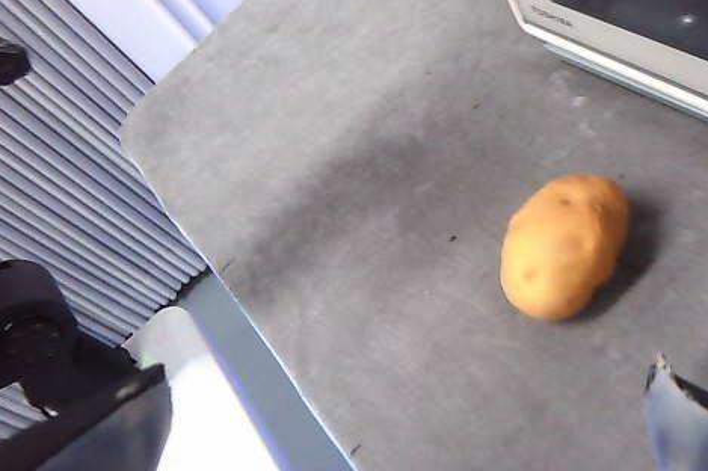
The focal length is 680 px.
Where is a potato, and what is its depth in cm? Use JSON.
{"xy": [565, 246], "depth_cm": 38.1}
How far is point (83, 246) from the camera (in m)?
1.55
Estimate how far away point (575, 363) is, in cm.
40.0
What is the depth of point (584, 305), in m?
0.40
